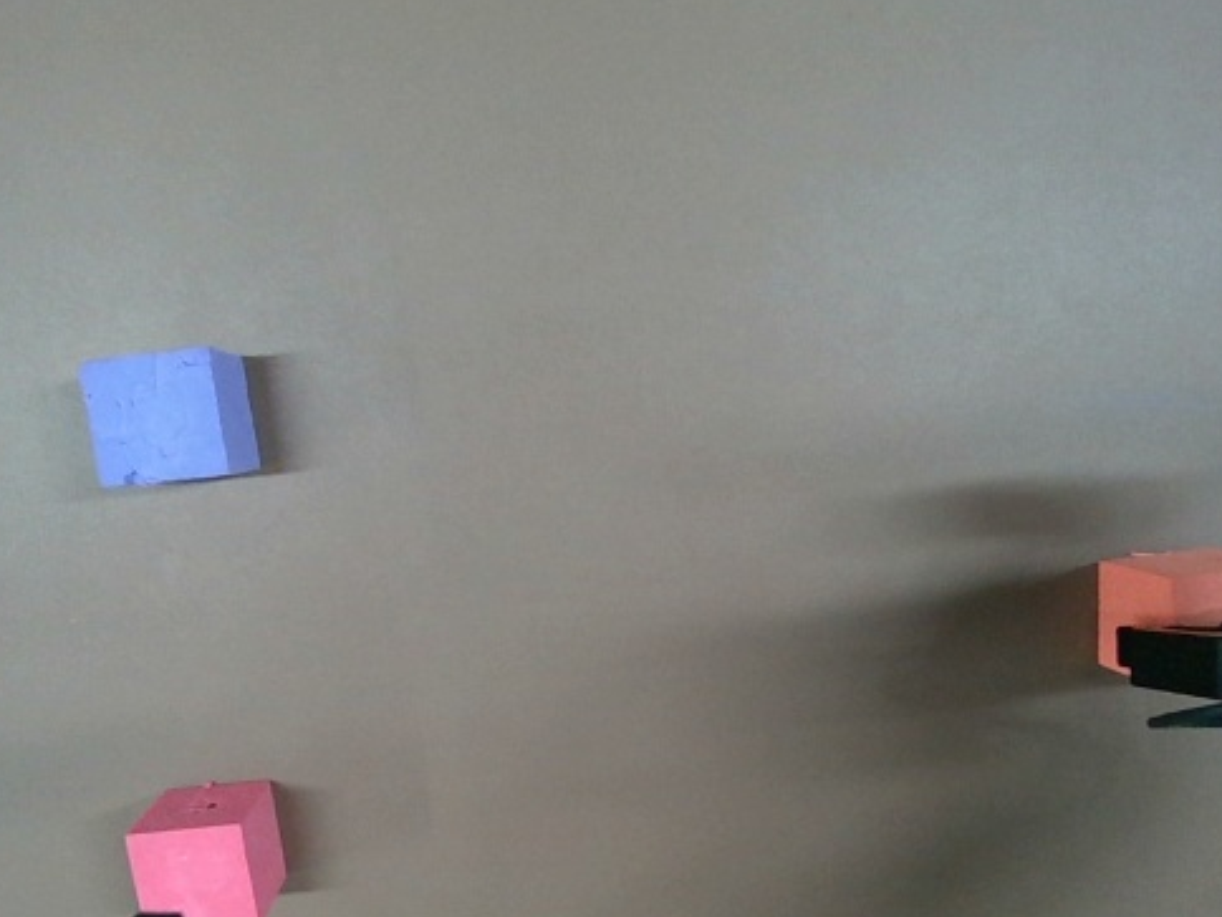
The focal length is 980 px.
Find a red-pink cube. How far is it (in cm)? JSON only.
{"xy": [208, 847], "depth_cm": 49.3}
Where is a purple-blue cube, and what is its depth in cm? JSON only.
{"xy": [167, 413], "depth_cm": 45.1}
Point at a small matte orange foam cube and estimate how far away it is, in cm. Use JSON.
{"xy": [1182, 584], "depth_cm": 47.6}
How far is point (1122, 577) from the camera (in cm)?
51.3
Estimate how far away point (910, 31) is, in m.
0.479
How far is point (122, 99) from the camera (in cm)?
47.7
